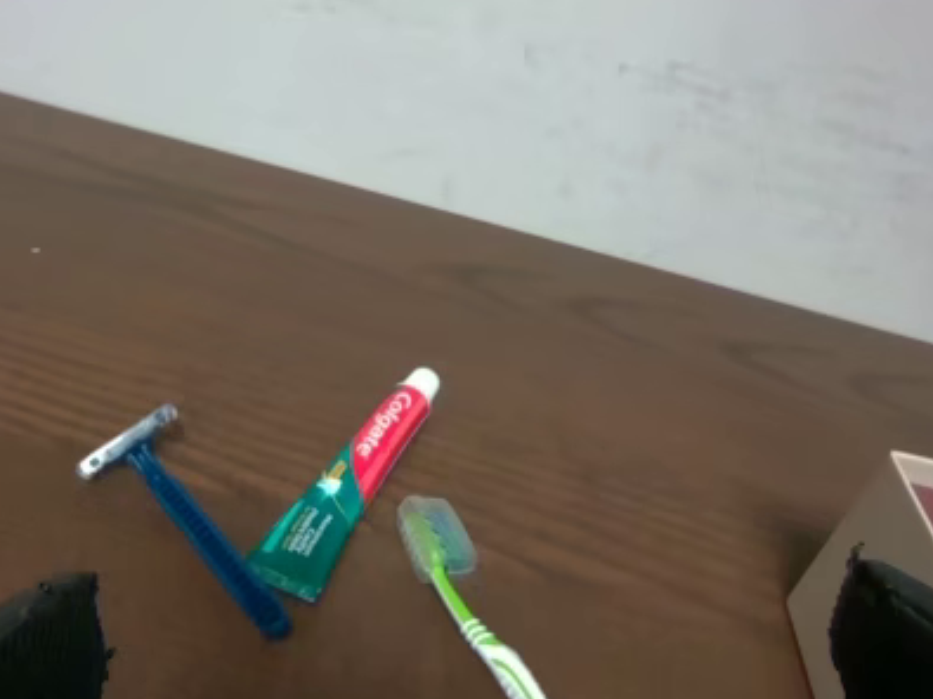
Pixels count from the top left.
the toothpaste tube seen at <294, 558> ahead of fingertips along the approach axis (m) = 0.153
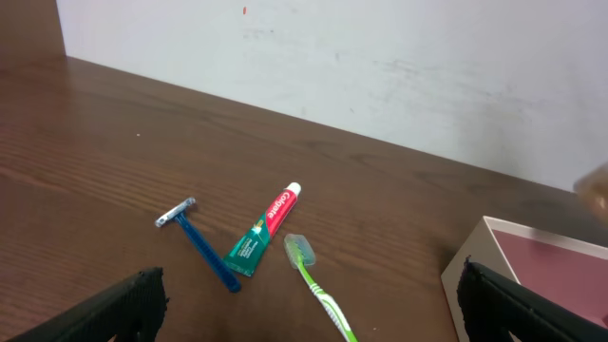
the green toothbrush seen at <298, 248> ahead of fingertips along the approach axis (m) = 0.180
